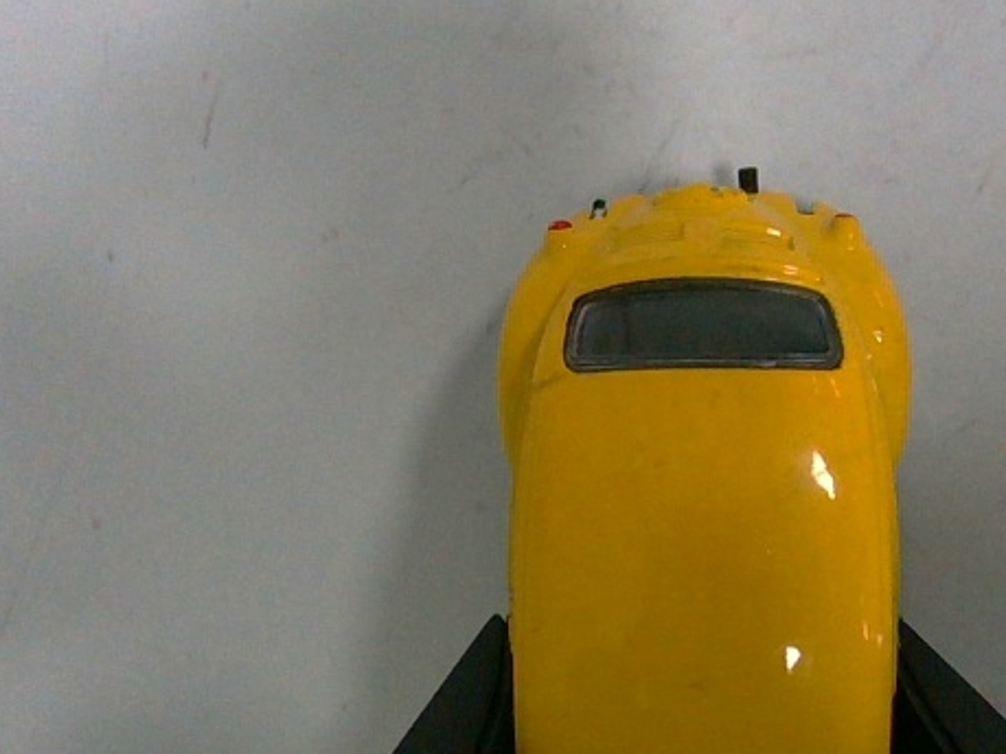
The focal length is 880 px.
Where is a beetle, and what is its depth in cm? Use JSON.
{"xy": [700, 542], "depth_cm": 7.6}
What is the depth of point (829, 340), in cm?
8.1
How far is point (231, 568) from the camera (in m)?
0.140
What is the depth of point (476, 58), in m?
0.127
